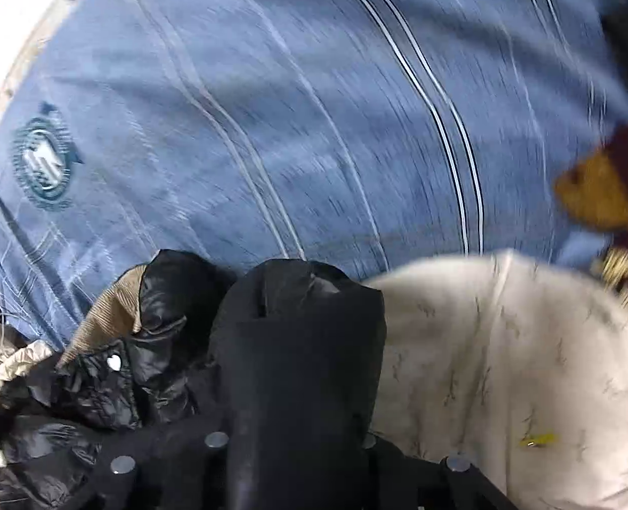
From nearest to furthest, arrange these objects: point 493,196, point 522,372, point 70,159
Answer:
1. point 522,372
2. point 493,196
3. point 70,159

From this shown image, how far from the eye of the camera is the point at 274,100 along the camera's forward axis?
0.681ft

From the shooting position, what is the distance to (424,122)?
0.642 ft

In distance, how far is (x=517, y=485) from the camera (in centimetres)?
12.6

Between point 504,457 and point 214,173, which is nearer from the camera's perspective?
point 504,457

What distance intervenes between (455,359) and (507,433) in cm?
6.8

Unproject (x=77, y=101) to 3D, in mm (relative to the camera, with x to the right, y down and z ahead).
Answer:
(-235, -172, 222)

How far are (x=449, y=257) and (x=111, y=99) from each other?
33.4 centimetres

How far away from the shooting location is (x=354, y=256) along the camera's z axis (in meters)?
0.26

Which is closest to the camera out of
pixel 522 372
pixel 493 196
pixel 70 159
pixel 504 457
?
pixel 504 457

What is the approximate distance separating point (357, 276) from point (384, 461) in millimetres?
201

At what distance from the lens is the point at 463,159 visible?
0.20m

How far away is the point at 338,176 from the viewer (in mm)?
229

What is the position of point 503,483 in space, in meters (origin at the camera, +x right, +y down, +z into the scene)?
(0.128, 0.138, 0.130)

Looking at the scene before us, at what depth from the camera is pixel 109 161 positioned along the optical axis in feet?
0.83

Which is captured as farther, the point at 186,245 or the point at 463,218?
the point at 186,245

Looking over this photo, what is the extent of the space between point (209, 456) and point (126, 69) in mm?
297

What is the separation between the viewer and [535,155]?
186 mm

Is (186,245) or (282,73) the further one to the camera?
(186,245)

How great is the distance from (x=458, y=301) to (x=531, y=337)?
67 mm

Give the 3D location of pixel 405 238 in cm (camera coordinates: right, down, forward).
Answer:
(7.3, -1.4, 24.0)

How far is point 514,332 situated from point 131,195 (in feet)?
1.18

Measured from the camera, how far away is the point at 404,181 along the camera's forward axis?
0.718ft
